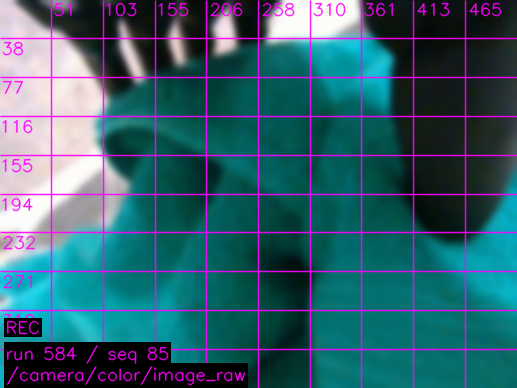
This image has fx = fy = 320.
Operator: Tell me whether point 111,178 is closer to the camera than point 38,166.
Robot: Yes
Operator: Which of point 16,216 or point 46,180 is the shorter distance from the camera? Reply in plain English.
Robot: Point 16,216.
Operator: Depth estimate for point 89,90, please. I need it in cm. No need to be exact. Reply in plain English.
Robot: I'd estimate 58 cm.
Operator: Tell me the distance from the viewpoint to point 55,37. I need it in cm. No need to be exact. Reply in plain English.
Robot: I'd estimate 53 cm.
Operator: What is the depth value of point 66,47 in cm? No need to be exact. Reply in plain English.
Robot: It's about 54 cm away.
